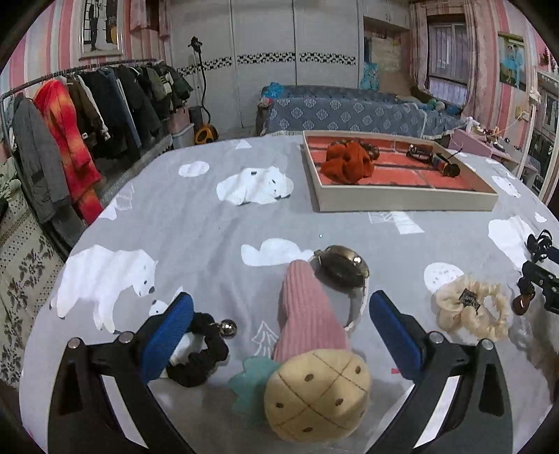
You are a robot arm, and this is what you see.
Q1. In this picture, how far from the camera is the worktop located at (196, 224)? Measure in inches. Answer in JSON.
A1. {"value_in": 9.6}

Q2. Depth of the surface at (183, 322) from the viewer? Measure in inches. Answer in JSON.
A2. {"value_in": 3.6}

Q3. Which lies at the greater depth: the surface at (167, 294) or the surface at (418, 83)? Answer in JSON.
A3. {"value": "surface at (418, 83)"}

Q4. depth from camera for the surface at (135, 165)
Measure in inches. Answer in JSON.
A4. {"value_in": 57.6}

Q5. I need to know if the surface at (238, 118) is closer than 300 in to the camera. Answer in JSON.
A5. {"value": true}

